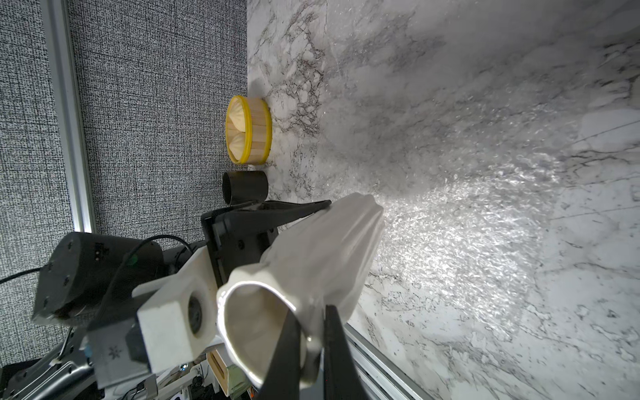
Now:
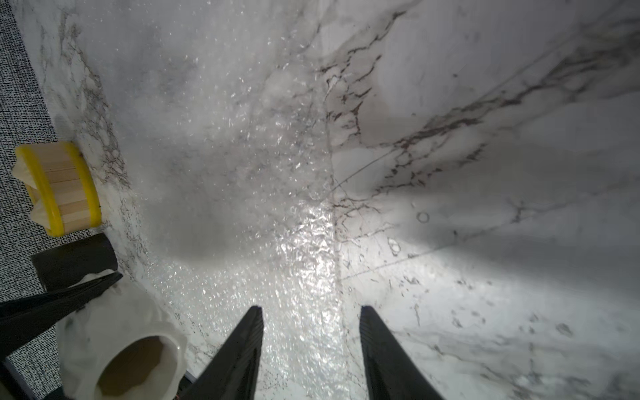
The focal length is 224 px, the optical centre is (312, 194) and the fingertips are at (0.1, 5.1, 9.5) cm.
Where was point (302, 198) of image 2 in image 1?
[530, 149]
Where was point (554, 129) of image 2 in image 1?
out of view
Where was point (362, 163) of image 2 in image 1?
[622, 122]
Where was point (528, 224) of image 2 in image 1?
out of view
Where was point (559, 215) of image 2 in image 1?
out of view
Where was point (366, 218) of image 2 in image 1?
[609, 167]
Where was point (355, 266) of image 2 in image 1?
[575, 208]
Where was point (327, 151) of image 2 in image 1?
[581, 111]
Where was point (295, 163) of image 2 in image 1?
[533, 120]
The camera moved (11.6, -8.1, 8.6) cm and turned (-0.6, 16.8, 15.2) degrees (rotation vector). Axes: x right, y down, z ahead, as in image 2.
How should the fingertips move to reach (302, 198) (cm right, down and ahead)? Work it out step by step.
Match in image 1: (530, 149)
Lens distortion: small
Corrected for the turn = (530, 149) rotated by (0.6, -16.8, -15.2) degrees = (414, 117)
Disparity in x = 414 - 302 = 112 px
Pixels from centre = 414 - 312 = 102 px
Depth = (focal length * move right - pixels from centre * move ahead) / disparity = (224 * 11.6 - 102 * 8.6) / 112 = (2598.4 - 877.2) / 112 = 1721.2 / 112 = 15.4 cm
Right of the camera = (x - centre x) * depth / focal length = (302 - 312) * 15.4 / 224 = -0.7 cm
Down from the camera = (y - centre y) * depth / focal length = (198 - 194) * 15.4 / 224 = 0.3 cm
From the fingertips = (right, down, depth) - fingertips = (-0.7, 0.3, 15.4) - (0.1, 5.1, 9.5) = (-0.8, -4.8, 5.9) cm
Between the fingers? no
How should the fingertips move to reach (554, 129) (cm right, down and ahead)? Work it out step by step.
Match in image 1: out of view, so can't triangulate
Depth by eye ≈ 8.0 cm
Right of the camera = (x - centre x) * depth / focal length = (554 - 312) * 8.0 / 224 = 8.6 cm
Down from the camera = (y - centre y) * depth / focal length = (129 - 194) * 8.0 / 224 = -2.3 cm
From the fingertips = (right, down, depth) - fingertips = (8.6, -2.3, 8.0) - (0.1, 5.1, 9.5) = (8.5, -7.4, -1.5) cm
Between the fingers? no
